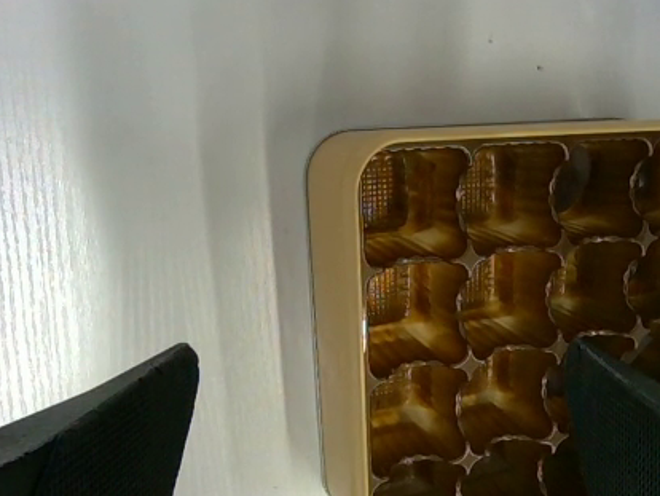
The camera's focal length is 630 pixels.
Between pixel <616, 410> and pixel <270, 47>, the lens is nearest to pixel <616, 410>.
